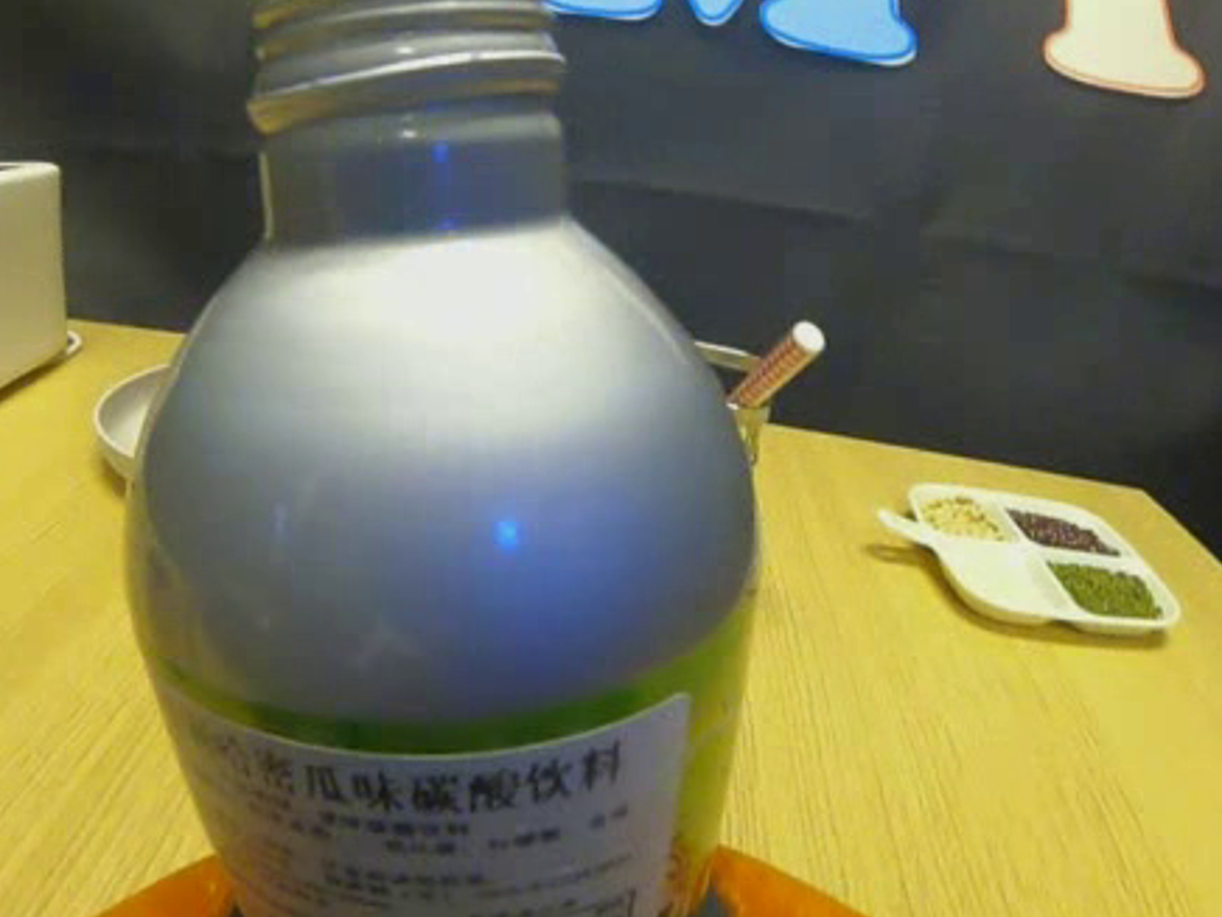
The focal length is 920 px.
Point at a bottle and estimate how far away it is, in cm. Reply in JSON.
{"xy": [447, 570], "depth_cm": 6.8}
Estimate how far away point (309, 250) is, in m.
0.077
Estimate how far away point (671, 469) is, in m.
0.075
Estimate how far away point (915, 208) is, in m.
0.627
